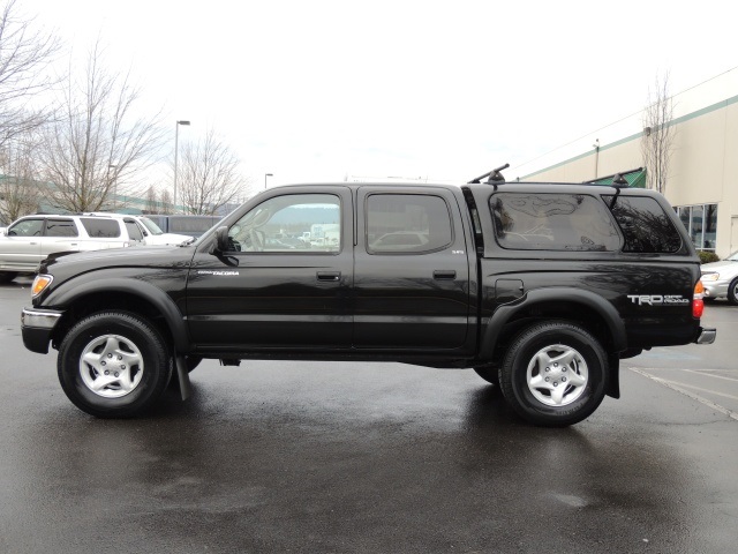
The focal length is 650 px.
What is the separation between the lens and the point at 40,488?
3850 mm

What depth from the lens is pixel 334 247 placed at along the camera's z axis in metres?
5.30

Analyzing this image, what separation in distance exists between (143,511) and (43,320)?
7.82 ft

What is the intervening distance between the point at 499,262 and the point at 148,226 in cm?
1658

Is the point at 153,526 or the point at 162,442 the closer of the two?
the point at 153,526

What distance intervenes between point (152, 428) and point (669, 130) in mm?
26709

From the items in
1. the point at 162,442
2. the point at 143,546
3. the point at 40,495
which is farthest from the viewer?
the point at 162,442

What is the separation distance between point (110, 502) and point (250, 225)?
2.44m

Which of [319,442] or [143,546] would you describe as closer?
[143,546]

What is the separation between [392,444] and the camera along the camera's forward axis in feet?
15.7

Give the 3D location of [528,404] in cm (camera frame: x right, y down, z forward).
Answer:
(129, 103, 524)

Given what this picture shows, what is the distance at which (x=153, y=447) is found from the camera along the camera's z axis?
15.2 feet

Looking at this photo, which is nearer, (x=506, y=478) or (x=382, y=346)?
(x=506, y=478)

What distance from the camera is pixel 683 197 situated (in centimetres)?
2588

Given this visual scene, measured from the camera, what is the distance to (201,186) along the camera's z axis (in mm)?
37531

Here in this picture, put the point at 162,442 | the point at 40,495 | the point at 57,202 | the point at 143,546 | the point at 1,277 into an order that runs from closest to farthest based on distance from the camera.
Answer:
1. the point at 143,546
2. the point at 40,495
3. the point at 162,442
4. the point at 1,277
5. the point at 57,202

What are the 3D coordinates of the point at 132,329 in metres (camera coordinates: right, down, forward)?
(-1.90, 0.42, 5.20)

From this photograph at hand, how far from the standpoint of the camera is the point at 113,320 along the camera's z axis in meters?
5.21

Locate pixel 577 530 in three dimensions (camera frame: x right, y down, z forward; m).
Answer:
(1.11, 1.35, 3.46)

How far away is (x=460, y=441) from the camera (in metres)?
4.90

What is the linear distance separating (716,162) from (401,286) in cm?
2270

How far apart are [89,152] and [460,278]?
914 inches

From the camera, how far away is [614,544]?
3312 mm
